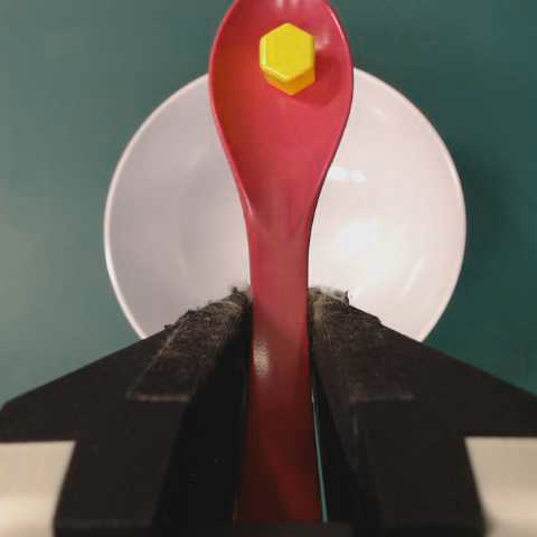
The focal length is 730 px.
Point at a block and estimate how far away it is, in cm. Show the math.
Position in the image: (289, 58)
Edges: (260, 59), (314, 59)
Apparent span = 314 − 260 = 54 px
Actual span ≈ 1.2 cm
Depth = focal length × actual span ÷ apparent span = 730 × 1.2 ÷ 54 = 16.2 cm
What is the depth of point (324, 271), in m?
0.362
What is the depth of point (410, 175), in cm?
33.8
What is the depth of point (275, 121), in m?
0.166
